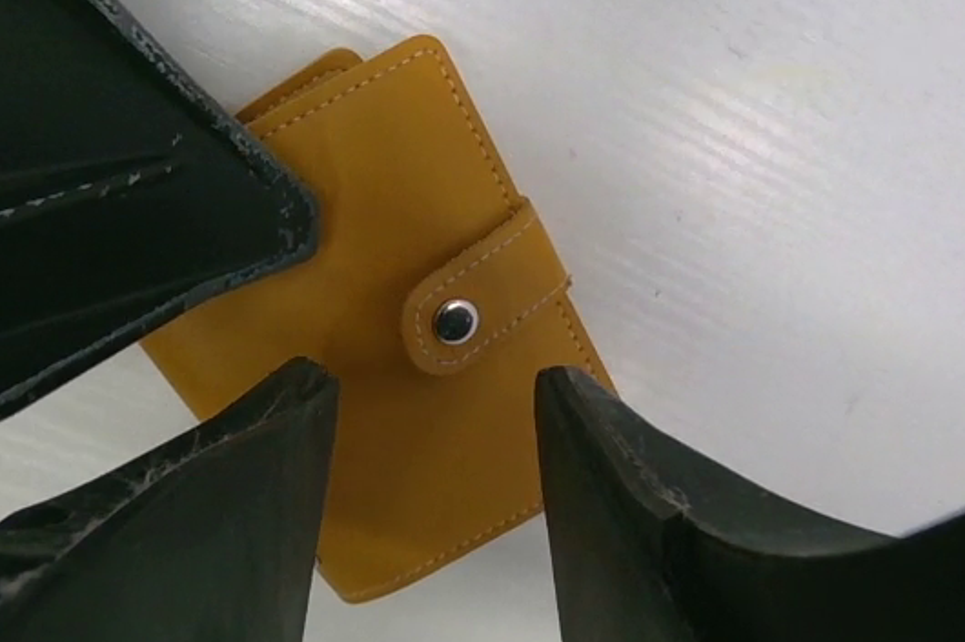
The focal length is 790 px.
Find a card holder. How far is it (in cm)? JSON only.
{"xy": [426, 306], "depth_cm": 15.7}
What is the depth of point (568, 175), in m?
0.178
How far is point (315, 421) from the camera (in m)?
0.132
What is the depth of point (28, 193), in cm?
10.2
